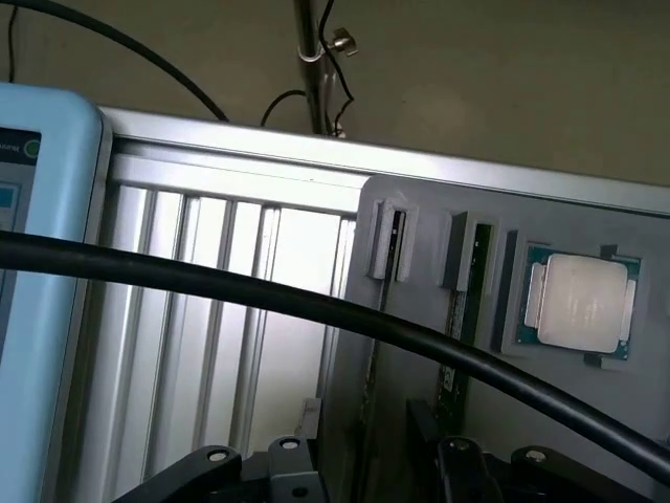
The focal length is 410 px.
Depth estimate for the ram at (458, 320), please. Give it in cm. Answer: About 19.1 cm.
Planning a pinch grasp on the square processor chip at (581, 304): how wide is it in cm? Answer: It measures about 5.1 cm.
What's the z-distance of the ribbed aluminium table at (210, 315) from the camera in cm? Answer: It's 20.5 cm away.
